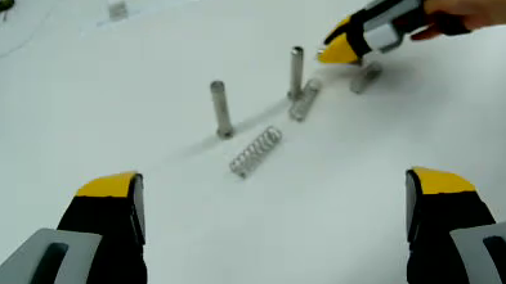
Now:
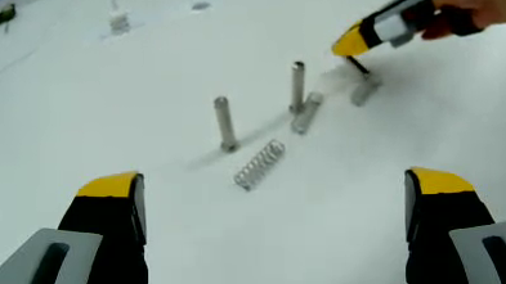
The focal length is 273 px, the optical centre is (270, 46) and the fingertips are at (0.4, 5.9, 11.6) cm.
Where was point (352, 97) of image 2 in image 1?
[351, 85]
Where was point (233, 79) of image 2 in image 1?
[230, 64]
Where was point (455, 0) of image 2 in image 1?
[446, 7]
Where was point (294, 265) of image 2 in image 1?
[290, 257]
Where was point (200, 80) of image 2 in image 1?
[197, 66]
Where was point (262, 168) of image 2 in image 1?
[258, 155]
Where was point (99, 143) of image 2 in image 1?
[95, 132]
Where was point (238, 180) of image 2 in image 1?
[234, 167]
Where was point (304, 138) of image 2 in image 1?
[302, 125]
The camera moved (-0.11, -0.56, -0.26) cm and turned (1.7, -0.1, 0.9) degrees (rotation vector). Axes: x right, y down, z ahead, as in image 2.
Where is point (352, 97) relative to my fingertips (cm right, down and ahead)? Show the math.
Match in image 1: (351, 85)
Lens distortion: small
Without the rotation = (351, 85) rotated by (-1.7, 0.1, -0.9) degrees = (353, 92)
Shift in y = 92 − 97 = -5 px, too small to triangulate
Depth ≈ 28.8 cm
Right of the camera ≈ 9.0 cm
Down from the camera ≈ 5.6 cm
From the fingertips = (right, down, depth) − fingertips = (9.0, 5.6, 28.8) − (0.4, 5.9, 11.6) = (8.6, -0.3, 17.2) cm
Between the fingers? no
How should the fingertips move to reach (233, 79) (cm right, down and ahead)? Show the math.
Match in image 1: (230, 64)
Lens distortion: small
Without the rotation = (230, 64) rotated by (-1.7, 0.1, -0.9) degrees = (231, 73)
Shift in y = 73 − 79 = -6 px, too small to triangulate
Depth ≈ 33.5 cm
Right of the camera = (x − centre x) × depth ÷ focal length = (233 − 270) × 33.5 ÷ 273 = -4.5 cm
Down from the camera = (y − centre y) × depth ÷ focal length = (79 − 46) × 33.5 ÷ 273 = 4.0 cm
From the fingertips = (right, down, depth) − fingertips = (-4.5, 4.0, 33.5) − (0.4, 5.9, 11.6) = (-4.9, -1.9, 21.9) cm
Between the fingers? no
